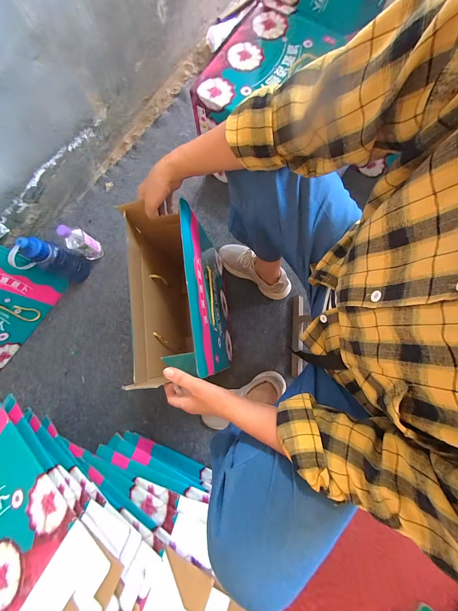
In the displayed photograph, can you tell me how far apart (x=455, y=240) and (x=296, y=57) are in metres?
0.717

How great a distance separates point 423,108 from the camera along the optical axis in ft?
0.632

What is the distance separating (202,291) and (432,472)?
1.268 feet

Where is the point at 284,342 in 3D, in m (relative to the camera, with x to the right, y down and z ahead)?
(0.178, 0.118, 0.753)

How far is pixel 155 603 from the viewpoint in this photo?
0.385 m

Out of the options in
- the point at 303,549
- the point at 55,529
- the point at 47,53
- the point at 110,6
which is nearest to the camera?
the point at 303,549

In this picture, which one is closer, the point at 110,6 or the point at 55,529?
the point at 55,529

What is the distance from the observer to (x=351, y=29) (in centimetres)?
60.2

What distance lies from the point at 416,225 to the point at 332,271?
160mm

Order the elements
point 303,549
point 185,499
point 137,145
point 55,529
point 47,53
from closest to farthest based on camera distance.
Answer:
point 303,549 → point 55,529 → point 185,499 → point 47,53 → point 137,145

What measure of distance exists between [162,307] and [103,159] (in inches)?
26.11

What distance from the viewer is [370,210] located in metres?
0.310

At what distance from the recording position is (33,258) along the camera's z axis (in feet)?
2.079

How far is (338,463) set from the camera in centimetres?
27.8

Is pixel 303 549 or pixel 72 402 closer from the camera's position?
pixel 303 549

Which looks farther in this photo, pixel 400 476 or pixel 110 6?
pixel 110 6

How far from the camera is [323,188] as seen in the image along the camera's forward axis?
15.27 inches

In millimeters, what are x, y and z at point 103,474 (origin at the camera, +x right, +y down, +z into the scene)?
(-285, 384, 540)

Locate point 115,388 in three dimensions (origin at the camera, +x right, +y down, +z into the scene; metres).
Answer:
(-0.358, 0.262, 0.748)

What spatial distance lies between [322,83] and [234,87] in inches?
18.68

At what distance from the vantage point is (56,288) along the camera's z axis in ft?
2.562

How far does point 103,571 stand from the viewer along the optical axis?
0.371 metres

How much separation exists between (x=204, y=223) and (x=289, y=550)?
0.819 m
